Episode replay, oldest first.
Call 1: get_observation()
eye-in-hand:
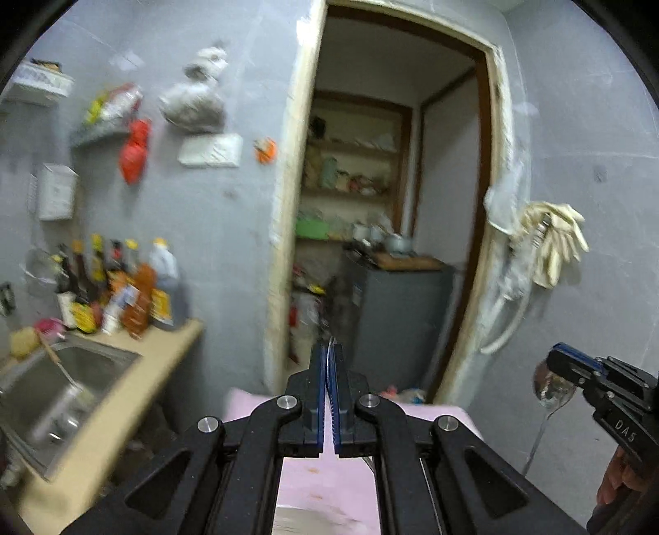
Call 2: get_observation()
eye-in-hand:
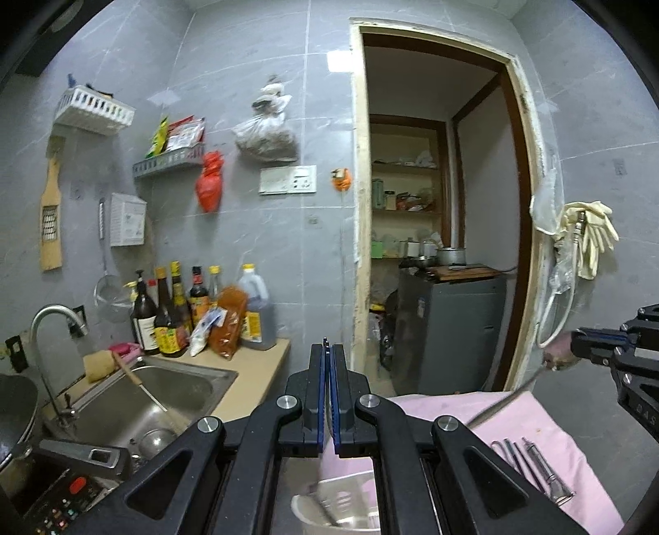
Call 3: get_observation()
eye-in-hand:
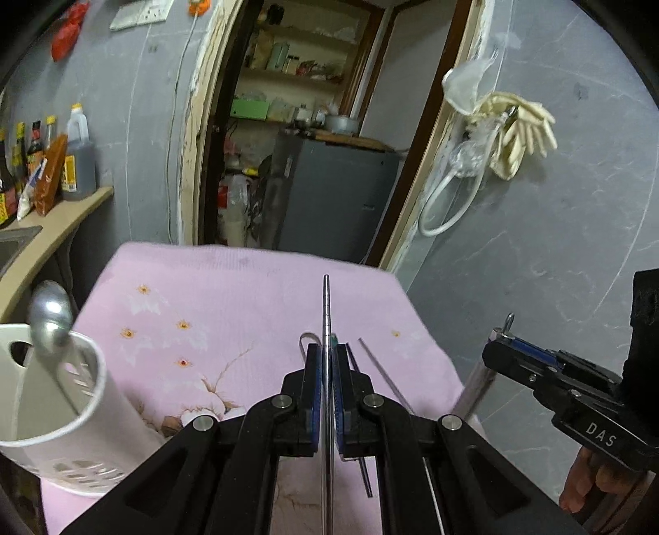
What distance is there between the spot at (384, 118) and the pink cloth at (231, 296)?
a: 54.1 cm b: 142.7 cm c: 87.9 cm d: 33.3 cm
b
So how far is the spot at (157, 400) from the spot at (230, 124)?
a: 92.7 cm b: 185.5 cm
b
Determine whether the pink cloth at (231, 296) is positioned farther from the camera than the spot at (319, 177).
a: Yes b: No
b
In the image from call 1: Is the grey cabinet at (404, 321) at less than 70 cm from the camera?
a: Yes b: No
b
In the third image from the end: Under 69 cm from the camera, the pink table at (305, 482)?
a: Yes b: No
a
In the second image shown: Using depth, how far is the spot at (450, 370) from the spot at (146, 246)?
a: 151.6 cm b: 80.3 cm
a
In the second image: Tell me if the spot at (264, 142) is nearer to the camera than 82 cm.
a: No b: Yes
b
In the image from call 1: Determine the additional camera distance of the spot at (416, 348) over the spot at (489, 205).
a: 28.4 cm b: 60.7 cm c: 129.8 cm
b
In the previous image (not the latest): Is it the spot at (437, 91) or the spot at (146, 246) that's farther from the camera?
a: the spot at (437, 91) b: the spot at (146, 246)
a
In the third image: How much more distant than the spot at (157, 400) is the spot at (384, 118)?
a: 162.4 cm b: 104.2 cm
b
